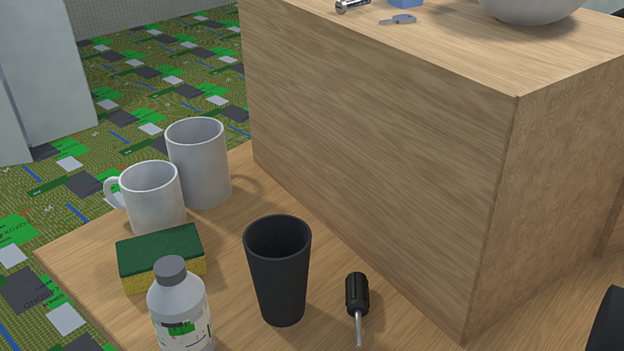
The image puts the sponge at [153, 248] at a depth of 64 centimetres.
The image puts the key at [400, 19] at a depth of 53 centimetres.
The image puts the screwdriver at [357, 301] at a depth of 57 centimetres.
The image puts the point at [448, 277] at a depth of 53 centimetres.
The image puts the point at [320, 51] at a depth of 58 centimetres.
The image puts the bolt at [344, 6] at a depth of 55 centimetres.
